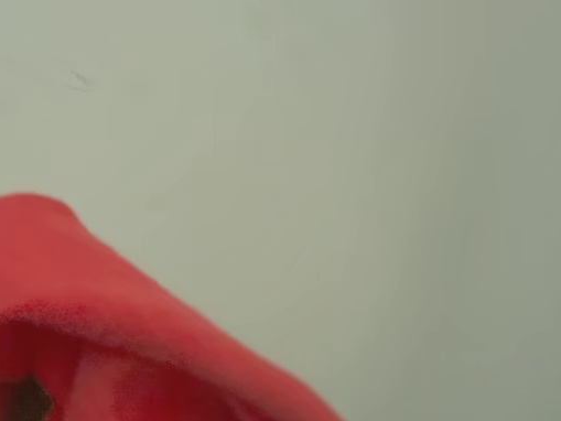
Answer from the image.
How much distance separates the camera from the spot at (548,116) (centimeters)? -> It's roughly 90.0 centimeters from the lens.
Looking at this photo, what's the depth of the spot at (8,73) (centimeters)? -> I'd estimate 45.6 centimeters.
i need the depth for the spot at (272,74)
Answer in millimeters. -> Estimated at 620 millimeters.
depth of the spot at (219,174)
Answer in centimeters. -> Around 60.5 centimeters.
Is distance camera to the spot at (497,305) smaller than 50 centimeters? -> No
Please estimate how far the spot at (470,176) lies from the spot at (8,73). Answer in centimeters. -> Close to 62.3 centimeters.
